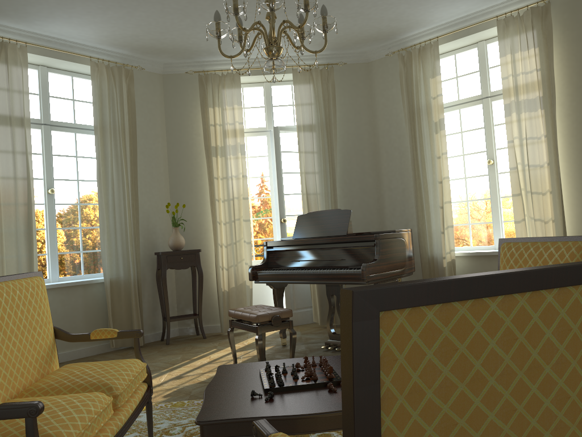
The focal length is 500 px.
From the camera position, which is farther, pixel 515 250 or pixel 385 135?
pixel 385 135

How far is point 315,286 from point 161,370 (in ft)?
7.78

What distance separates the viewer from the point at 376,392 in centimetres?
85

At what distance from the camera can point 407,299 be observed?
854mm

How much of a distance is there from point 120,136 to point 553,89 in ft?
15.8

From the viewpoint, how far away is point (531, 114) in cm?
530

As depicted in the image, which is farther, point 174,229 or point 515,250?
point 174,229

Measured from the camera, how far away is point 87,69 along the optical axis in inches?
242

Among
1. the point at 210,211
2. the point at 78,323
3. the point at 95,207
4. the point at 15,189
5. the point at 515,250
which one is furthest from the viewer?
the point at 210,211

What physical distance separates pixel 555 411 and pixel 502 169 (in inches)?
216

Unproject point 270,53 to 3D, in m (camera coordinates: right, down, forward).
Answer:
(-0.11, -0.93, 2.86)

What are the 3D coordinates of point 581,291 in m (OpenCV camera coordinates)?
(0.58, 0.14, 1.01)

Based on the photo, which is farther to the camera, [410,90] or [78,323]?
[410,90]

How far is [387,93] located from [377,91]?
170 millimetres

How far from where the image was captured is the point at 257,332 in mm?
4236

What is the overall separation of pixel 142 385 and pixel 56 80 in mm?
4557

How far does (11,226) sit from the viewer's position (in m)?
5.11

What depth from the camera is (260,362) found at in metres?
2.83

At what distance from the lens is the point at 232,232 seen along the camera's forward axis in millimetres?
6559

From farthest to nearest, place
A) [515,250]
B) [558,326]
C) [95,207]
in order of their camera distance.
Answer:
[95,207]
[515,250]
[558,326]

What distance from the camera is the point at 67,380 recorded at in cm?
242

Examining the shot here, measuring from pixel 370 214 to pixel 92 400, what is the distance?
5136 mm

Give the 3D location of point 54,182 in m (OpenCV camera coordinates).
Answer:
(-2.78, -0.43, 5.94)
